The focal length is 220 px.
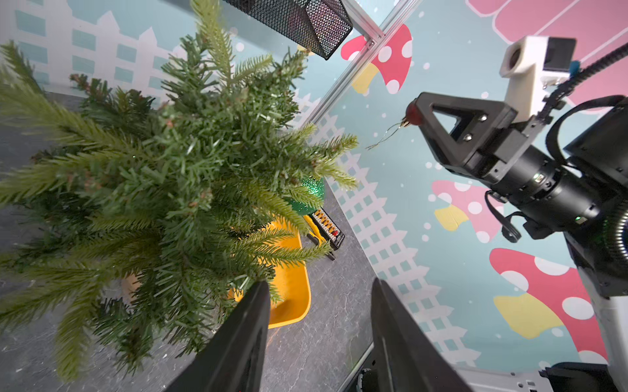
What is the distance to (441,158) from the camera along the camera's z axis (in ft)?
0.809

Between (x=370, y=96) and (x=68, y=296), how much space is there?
802 millimetres

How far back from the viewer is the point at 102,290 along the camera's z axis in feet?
0.661

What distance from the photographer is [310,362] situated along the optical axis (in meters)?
0.463

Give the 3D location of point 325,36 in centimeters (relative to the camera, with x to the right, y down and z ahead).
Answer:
(1.8, -27.9, 42.4)

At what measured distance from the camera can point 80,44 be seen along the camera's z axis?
39.7cm

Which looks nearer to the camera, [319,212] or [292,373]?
[292,373]

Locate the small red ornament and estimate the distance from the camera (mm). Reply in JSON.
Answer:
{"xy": [413, 114], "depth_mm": 254}

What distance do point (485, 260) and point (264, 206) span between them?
69.8cm

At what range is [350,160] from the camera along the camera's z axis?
2.750 ft

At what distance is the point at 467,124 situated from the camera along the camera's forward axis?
24.2cm

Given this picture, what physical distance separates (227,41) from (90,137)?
12.8 centimetres

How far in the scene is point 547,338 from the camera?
0.548 meters

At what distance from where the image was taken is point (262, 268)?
0.173 metres

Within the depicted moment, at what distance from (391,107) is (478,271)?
527mm

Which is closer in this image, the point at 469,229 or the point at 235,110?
the point at 235,110

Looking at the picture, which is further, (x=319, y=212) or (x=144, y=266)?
(x=319, y=212)

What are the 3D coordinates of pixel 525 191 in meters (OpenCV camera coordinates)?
(0.212, 0.001, 0.222)
